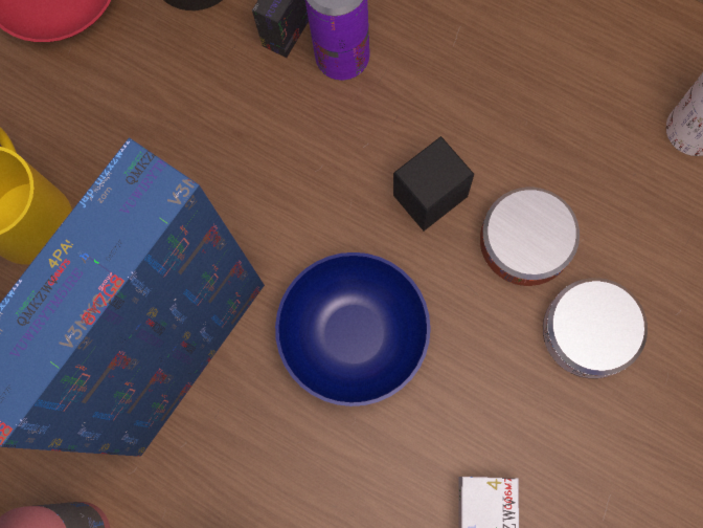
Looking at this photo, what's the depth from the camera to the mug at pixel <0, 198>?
About 85 cm

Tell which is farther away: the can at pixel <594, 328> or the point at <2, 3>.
The point at <2, 3>

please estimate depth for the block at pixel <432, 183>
About 77 cm

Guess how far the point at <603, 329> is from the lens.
About 77 cm

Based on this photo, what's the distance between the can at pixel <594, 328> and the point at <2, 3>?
About 65 cm

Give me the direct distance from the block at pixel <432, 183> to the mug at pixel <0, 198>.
About 41 cm

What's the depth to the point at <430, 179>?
About 77 cm

